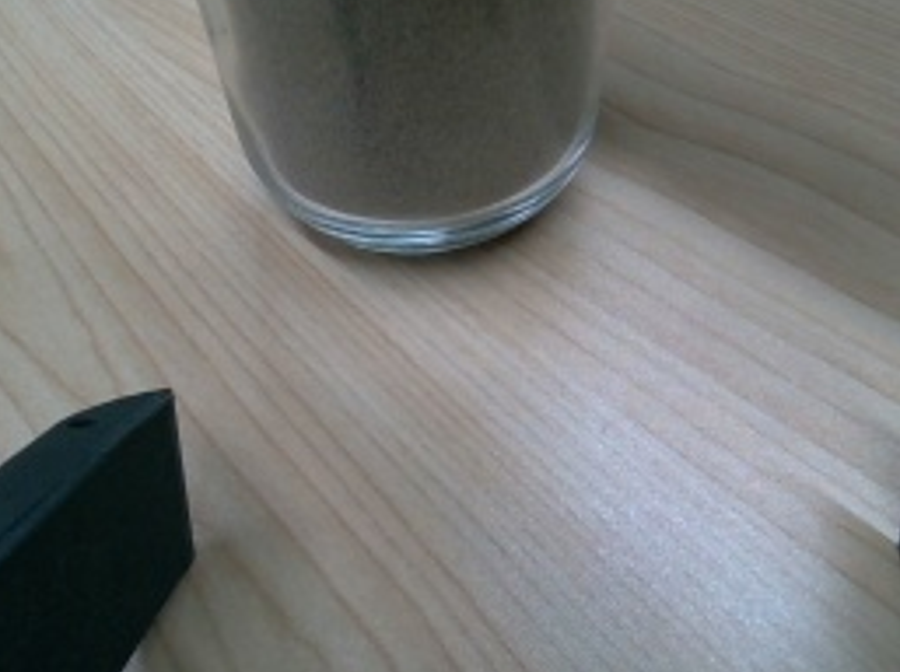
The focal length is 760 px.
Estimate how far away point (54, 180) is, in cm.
16.5
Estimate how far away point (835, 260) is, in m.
0.154
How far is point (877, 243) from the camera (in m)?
0.157
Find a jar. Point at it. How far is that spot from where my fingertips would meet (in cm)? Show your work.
Where the fingertips would meet: at (531, 408), depth ≈ 11.2 cm
Jar: at (407, 50), depth ≈ 11.8 cm
Ahead = object depth − fingertip depth = 11.8 − 11.2 = 0.6 cm
Right of the fingertips ≈ -1.9 cm
Down from the fingertips ≈ -5.5 cm
Total distance = √(ahead² + right² + down²) = √(0.6² + (-1.9)² + (-5.5)²) = 5.8 cm
